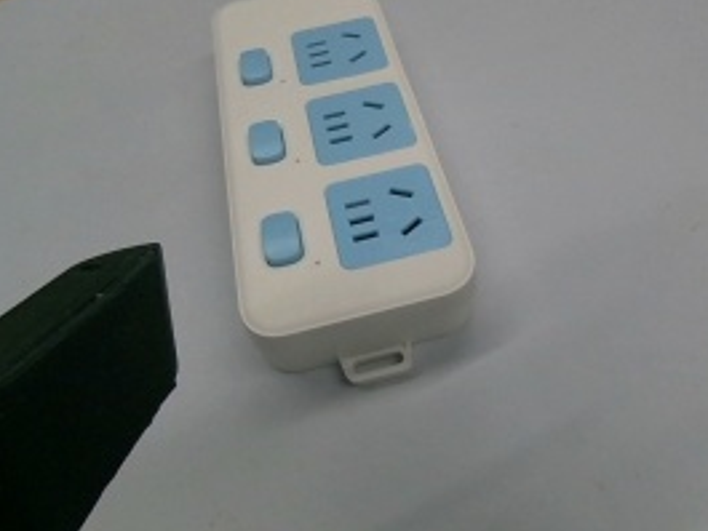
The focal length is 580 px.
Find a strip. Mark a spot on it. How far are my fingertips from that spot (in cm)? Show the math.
Where the fingertips would meet: pixel (463, 266), depth ≈ 11.2 cm
Strip: pixel (340, 177), depth ≈ 18.8 cm
Ahead = object depth - fingertip depth = 18.8 - 11.2 = 7.6 cm
Right of the fingertips ≈ -3.3 cm
Down from the fingertips ≈ -2.8 cm
Distance = sqrt(ahead^2 + right^2 + down^2) = sqrt(7.6^2 + (-3.3)^2 + (-2.8)^2) = 8.7 cm
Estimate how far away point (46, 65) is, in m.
0.280
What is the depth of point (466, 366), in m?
0.181
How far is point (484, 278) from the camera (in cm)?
19.7
